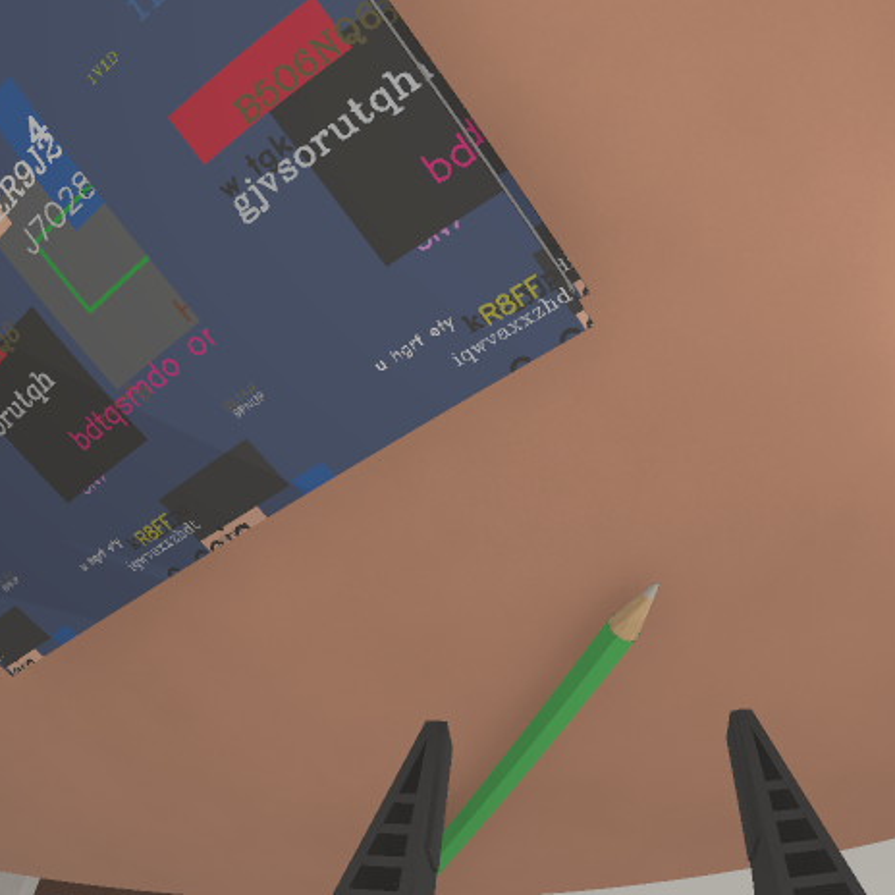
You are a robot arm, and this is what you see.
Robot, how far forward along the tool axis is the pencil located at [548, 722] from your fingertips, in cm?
Along where the gripper points, the separation between its tips and the pencil located at [548, 722] is 2.0 cm.

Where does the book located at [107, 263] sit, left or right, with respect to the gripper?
To reach the book located at [107, 263], the hand has to go left.

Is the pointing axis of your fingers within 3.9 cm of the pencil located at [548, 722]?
Yes.

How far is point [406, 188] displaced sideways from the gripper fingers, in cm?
I need to move sideways to line up with point [406, 188], and the move is 2.5 cm to the left.

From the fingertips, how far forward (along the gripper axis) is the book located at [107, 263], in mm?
The forward offset of the book located at [107, 263] from the gripper's fingertips along the approach axis is 10 mm.

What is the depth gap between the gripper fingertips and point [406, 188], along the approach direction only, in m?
The forward distance from the fingertips along the tool axis to point [406, 188] is 0.011 m.

